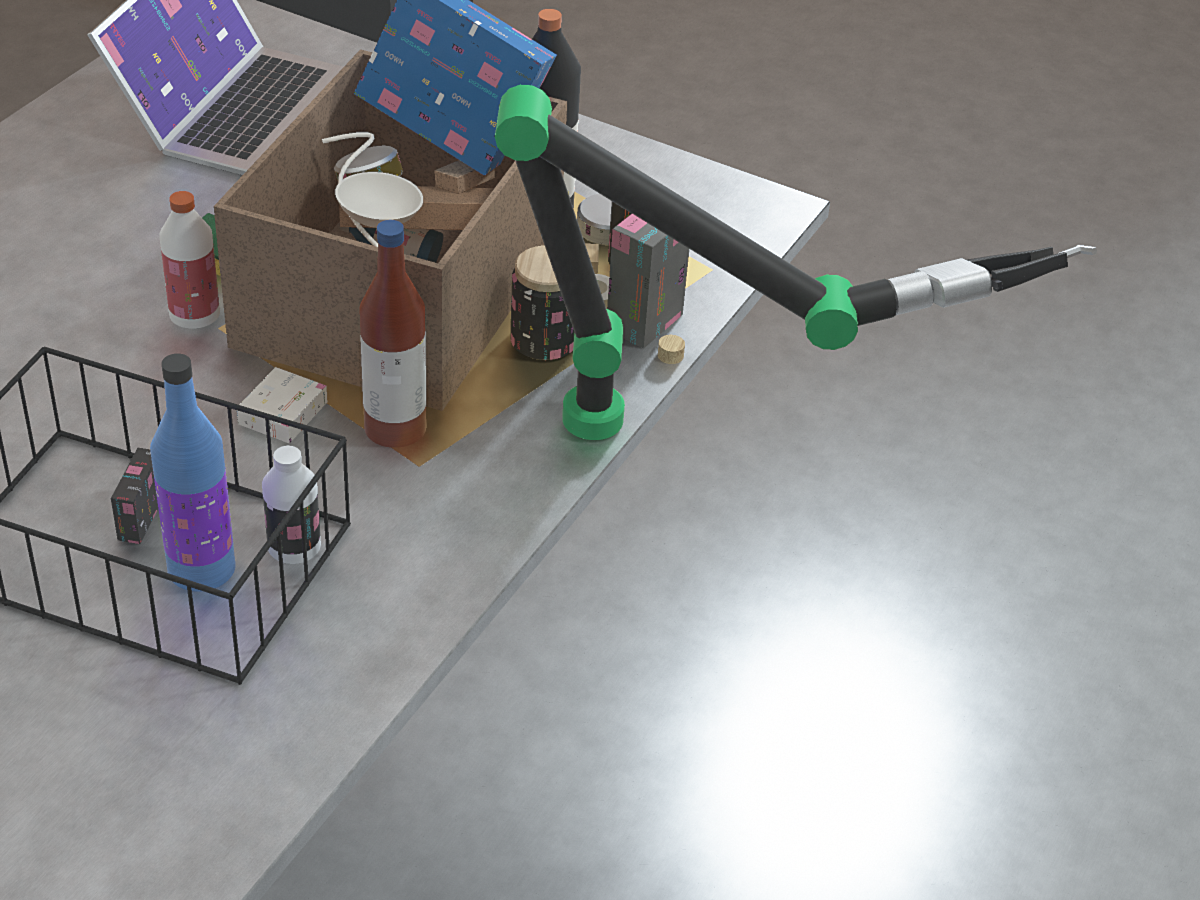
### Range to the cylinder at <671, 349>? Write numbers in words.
Two hundred forty-nine centimetres.

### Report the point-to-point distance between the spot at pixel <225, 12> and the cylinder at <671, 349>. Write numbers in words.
Ninety-six centimetres.

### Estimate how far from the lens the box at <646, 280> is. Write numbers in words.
Two hundred forty-five centimetres.

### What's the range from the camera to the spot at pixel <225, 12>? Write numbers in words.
Two hundred ninety-three centimetres.

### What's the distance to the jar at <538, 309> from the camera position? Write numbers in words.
Two hundred forty-three centimetres.

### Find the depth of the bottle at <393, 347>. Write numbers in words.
Two hundred twenty-five centimetres.

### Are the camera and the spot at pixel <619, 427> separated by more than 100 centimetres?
Yes.

